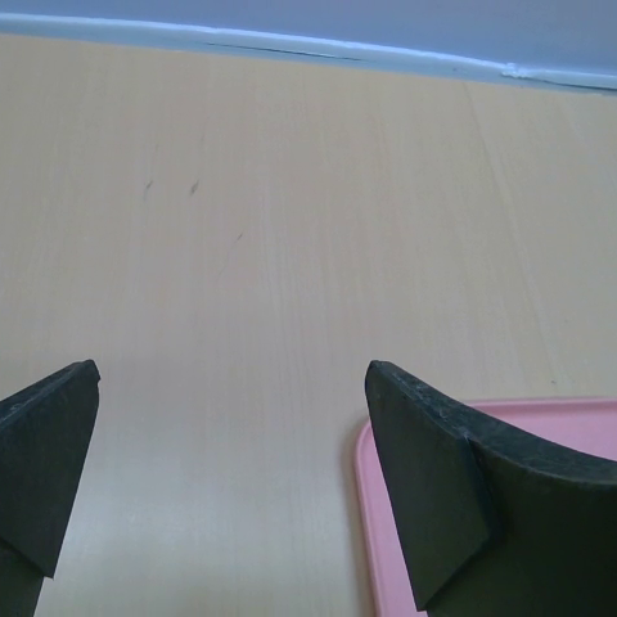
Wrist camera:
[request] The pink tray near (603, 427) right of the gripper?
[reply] yes
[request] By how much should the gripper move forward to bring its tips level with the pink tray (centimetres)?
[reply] about 6.5 cm
